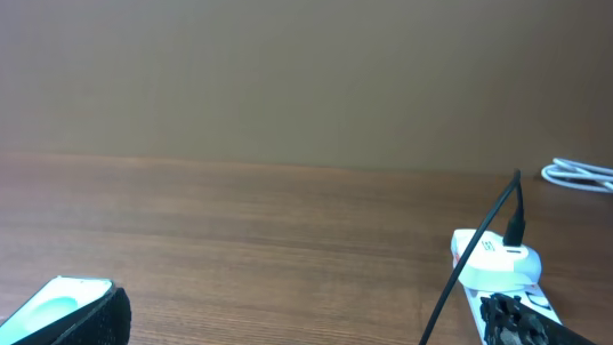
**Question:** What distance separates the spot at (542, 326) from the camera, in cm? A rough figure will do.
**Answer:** I'd say 7 centimeters.

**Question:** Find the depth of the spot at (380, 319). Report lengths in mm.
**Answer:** The camera is 334 millimeters from the spot at (380, 319).

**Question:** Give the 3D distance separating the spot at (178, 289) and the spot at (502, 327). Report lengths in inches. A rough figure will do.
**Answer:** Roughly 13 inches.

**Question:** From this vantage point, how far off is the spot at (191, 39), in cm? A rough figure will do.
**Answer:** About 59 centimeters.

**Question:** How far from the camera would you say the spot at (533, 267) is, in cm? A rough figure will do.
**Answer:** Looks like 32 centimeters.

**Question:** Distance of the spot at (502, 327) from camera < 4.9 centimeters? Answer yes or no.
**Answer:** no

